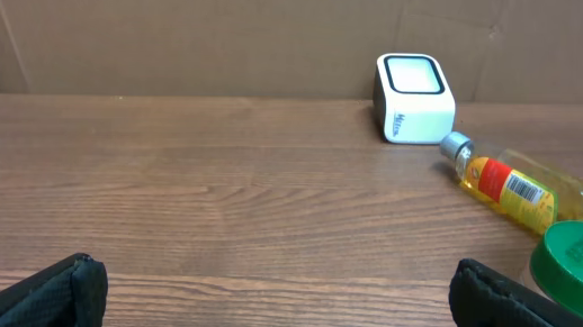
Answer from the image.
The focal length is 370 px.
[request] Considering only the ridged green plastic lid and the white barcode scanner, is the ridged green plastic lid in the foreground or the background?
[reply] The foreground.
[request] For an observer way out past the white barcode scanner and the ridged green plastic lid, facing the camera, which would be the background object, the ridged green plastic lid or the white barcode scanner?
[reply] The ridged green plastic lid.
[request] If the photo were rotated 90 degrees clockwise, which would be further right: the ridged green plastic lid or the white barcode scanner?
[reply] The white barcode scanner.
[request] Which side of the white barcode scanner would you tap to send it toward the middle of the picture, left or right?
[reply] Right.
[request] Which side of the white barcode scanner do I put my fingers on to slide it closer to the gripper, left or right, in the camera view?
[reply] Right.
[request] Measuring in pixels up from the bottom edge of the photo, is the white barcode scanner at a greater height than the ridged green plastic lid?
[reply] Yes.
